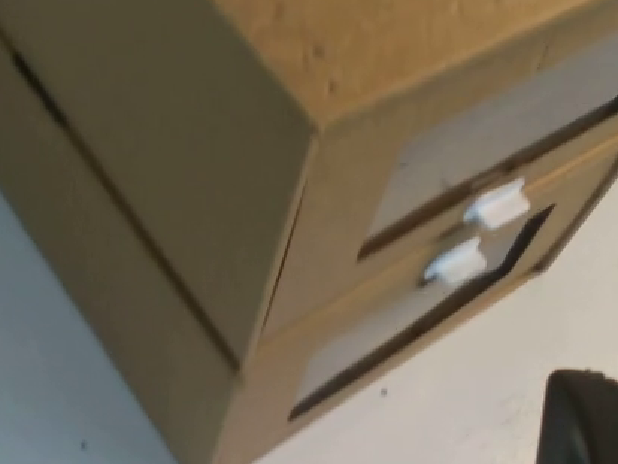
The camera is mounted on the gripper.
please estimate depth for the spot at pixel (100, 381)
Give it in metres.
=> approximately 0.33 metres
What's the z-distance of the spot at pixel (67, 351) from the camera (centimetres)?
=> approximately 34 centimetres
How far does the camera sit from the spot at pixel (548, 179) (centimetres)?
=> approximately 30 centimetres
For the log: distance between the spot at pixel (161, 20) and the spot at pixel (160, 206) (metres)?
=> approximately 0.06 metres
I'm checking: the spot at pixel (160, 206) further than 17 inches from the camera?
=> no
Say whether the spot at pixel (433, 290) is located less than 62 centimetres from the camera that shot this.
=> yes
